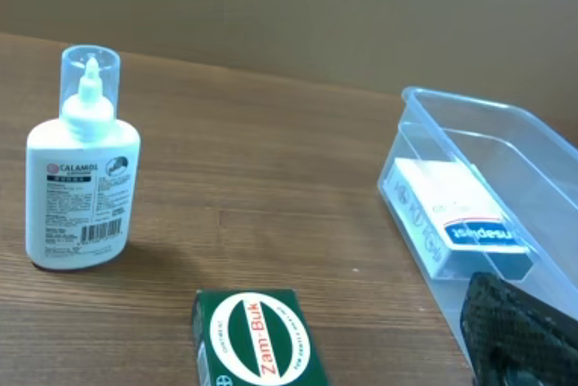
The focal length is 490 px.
Query: which way should the bottle move sideways to be horizontally centered in the image? one word please.
Result: right
Query: In which vertical direction, as seen in the image, should the gripper move to get closer to the green Zam-Buk box at (x=250, y=327)?
Result: down
Query: The green Zam-Buk box at (x=250, y=327) is fixed in place; which horizontal direction should the bottle be shifted to reach it?
Result: right
Query: When the green Zam-Buk box at (x=250, y=327) is moved to the bottle, is the motion up or down in the image?
Result: up
Query: Moving forward 10 centimetres, would the gripper's fingertips go farther than the bottle?
Result: no
Query: Would the fingertips undershoot the level of the green Zam-Buk box at (x=250, y=327) were the gripper moved 21 centimetres forward along its axis?
Result: no
